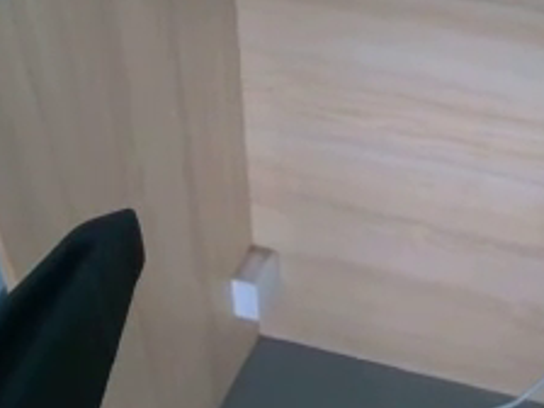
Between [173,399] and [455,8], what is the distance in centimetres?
65.6

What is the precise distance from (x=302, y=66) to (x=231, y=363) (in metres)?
0.53

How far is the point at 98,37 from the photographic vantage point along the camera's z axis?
75.7 centimetres

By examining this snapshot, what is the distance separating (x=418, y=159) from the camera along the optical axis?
3.654 feet

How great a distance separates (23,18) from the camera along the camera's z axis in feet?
2.11

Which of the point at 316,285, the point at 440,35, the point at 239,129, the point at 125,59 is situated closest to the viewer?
the point at 125,59

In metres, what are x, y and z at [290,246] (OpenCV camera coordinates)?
(0.032, 0.070, 1.294)

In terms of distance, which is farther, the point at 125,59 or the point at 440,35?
the point at 440,35

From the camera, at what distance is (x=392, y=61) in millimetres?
1042

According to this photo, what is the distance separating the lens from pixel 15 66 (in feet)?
2.12

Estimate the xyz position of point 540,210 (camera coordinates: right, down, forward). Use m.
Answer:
(0.377, 0.009, 1.097)

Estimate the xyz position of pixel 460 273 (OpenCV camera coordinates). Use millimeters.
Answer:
(290, 107, 1213)

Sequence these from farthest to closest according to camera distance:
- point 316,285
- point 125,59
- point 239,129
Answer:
point 316,285
point 239,129
point 125,59

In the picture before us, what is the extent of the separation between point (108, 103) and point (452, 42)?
0.44 m

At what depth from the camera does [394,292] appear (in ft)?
4.21

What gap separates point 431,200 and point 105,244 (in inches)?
41.95

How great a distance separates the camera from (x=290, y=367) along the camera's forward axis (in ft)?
4.59

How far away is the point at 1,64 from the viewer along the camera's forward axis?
627 millimetres

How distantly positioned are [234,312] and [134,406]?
11.79 inches

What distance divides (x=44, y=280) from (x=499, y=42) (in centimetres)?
94.5

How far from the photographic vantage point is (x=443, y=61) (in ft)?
3.34

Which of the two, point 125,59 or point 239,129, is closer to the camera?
point 125,59

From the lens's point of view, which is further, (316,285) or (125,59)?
(316,285)
